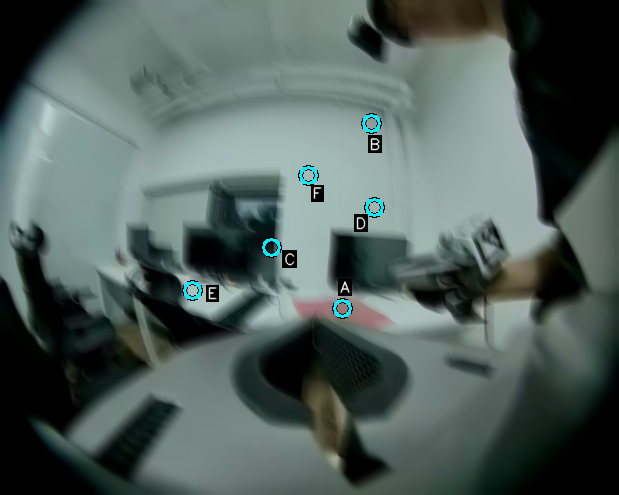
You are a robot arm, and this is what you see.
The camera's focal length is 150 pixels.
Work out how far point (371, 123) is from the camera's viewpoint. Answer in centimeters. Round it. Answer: 129 centimeters
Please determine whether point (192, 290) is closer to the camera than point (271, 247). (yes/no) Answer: Yes
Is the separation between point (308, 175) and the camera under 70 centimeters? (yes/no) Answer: No
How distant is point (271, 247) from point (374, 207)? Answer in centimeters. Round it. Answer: 112 centimeters
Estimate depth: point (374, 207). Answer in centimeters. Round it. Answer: 129 centimeters
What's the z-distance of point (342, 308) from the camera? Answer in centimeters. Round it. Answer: 82 centimeters
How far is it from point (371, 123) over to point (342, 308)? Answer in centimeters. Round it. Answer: 189 centimeters
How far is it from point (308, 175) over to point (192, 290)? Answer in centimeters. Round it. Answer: 134 centimeters
